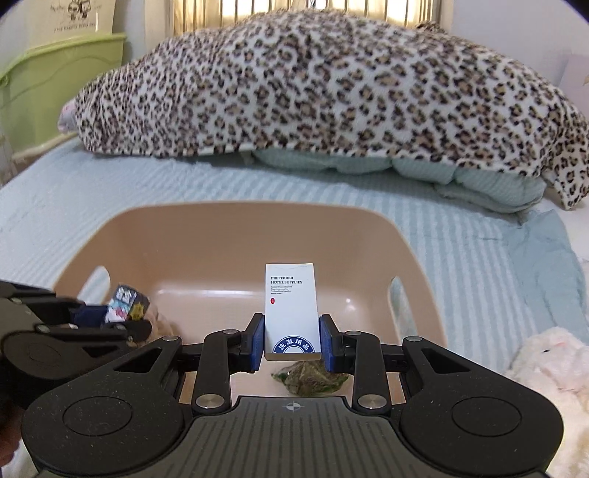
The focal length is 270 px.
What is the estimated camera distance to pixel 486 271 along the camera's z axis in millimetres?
352

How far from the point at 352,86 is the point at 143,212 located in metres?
0.39

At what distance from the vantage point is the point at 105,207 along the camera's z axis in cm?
44.4

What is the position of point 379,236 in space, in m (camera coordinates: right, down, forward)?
(0.082, -0.020, 0.255)

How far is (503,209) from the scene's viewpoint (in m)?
0.48

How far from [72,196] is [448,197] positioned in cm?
86.3

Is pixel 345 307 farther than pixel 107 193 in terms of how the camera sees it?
No

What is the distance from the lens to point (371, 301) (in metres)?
0.28

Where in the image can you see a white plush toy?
(552, 368)

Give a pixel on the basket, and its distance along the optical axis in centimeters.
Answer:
(236, 221), 27.2 centimeters

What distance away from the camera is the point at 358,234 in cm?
27.0

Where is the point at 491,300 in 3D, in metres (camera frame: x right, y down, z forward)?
(0.276, 0.060, 0.309)

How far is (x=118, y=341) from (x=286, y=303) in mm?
104

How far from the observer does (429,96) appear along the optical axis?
37.8 cm

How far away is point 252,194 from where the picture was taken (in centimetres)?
48.4

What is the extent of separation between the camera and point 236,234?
280mm

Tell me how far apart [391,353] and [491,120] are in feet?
1.67

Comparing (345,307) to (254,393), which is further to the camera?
(345,307)

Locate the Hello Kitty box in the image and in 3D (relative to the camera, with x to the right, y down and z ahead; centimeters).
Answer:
(127, 300), at (-12.6, 3.2, 18.0)

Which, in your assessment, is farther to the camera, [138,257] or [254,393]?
[138,257]
